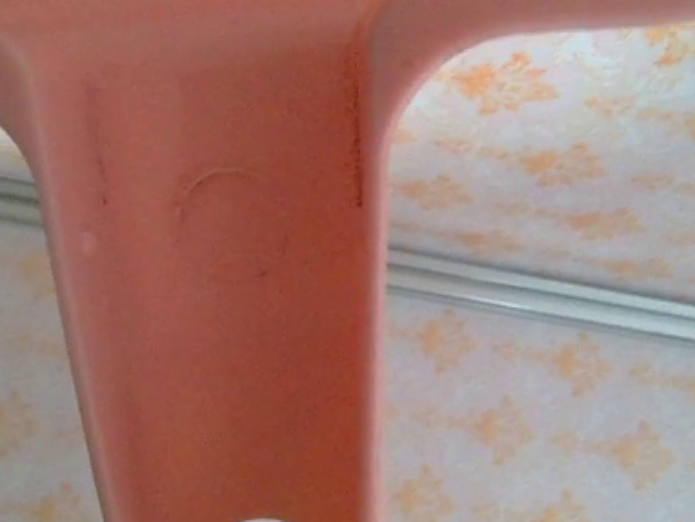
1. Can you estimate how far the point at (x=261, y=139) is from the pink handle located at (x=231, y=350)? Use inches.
0.8
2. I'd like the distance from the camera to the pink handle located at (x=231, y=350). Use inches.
2.6
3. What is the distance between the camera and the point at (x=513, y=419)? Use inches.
25.3
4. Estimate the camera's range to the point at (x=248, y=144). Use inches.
2.5
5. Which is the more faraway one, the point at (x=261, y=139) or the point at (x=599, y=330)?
point at (x=599, y=330)
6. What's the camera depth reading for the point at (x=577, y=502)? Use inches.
24.7
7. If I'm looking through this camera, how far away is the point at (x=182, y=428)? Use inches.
2.7
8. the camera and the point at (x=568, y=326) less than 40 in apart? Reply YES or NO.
YES.
